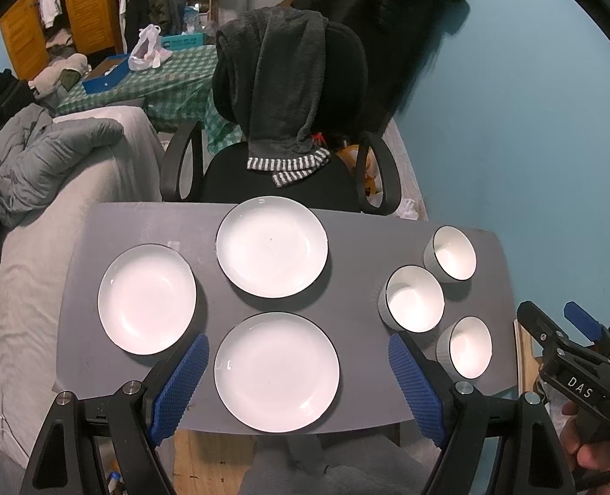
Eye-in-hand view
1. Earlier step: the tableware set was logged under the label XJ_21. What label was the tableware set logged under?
XJ_21
2. If you measured straight from the grey table at <355, 251> to the black office chair at <346, 77> with a ruler, what would you get?
Roughly 51.5cm
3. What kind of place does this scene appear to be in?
It appears to be a lived-in room with a bed and a desk chair.
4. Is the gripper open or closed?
It is open.
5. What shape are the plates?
The plates are round.
